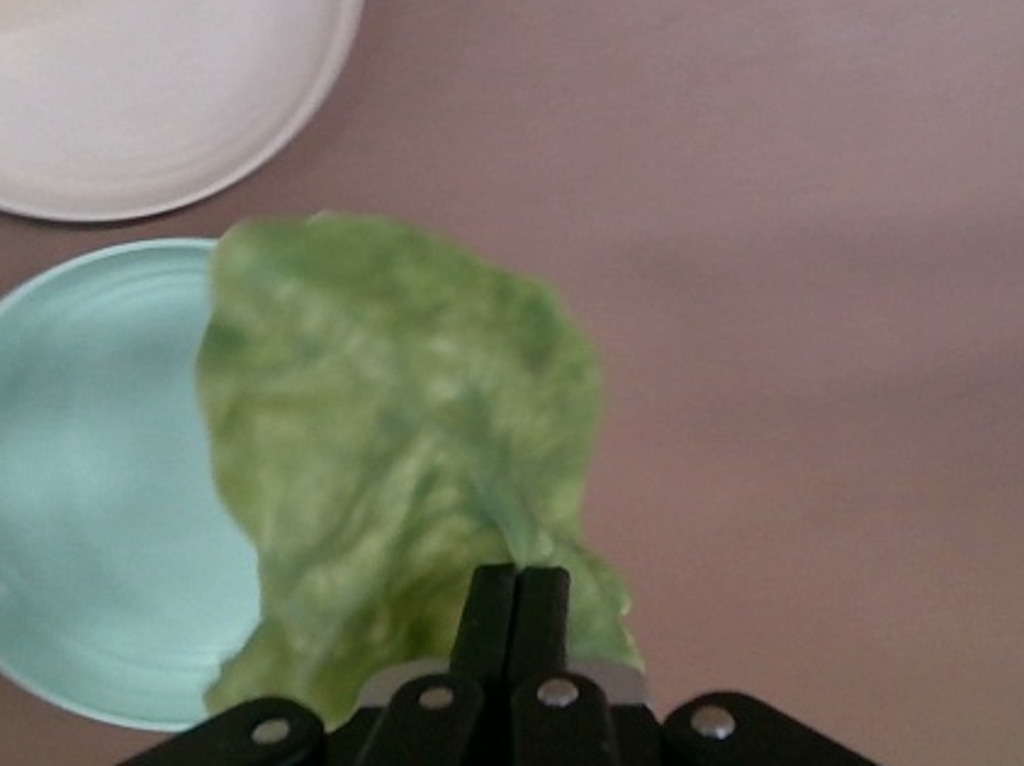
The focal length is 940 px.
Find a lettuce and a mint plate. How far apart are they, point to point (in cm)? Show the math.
Lettuce: at (395, 438), depth ≈ 16.0 cm
Mint plate: at (54, 487), depth ≈ 36.0 cm
Gap across the image ≈ 18.0 cm
Depth gap = 36.0 − 16.0 = 20.0 cm
Total distance = √(gap across the image² + depth gap²) = √(18.0² + 20.0²) = 26.9 cm
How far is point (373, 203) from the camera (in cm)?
37.5
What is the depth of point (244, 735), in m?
0.106
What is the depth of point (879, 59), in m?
0.398
